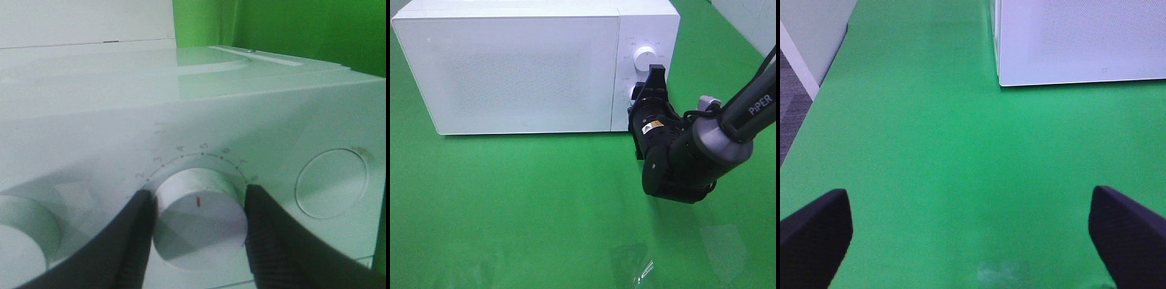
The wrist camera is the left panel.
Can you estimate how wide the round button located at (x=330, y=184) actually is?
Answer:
Approx. 3.4 centimeters.
